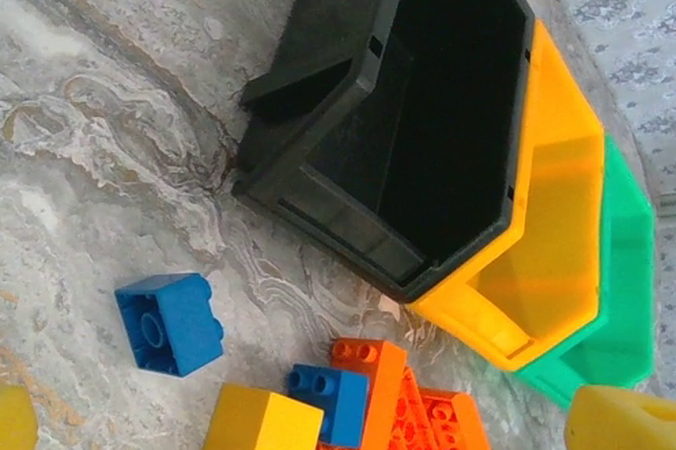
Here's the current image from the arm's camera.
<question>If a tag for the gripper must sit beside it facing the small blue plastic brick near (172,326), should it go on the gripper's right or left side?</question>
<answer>left</answer>
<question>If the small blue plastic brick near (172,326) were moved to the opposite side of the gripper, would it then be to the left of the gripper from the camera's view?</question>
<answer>no</answer>
